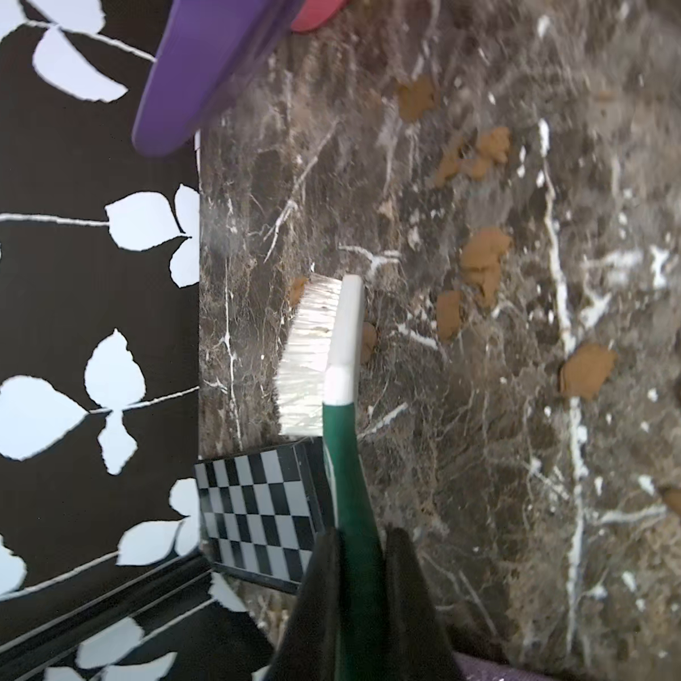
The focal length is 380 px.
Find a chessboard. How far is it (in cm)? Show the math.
Location: (267, 502)
Edge pixels: (259, 452), (274, 588)
Span in pixels = √((274 − 259)² + (588 − 452)²) = 137 px
Physical span ≈ 14.2 cm
Depth = focal length × physical span / span in pixels = 380 × 14.2 / 137 = 39.4 cm
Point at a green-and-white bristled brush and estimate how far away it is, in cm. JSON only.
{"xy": [319, 362], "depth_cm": 13.5}
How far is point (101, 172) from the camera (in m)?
0.48
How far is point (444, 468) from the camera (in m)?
0.29
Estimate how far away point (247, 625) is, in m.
0.58
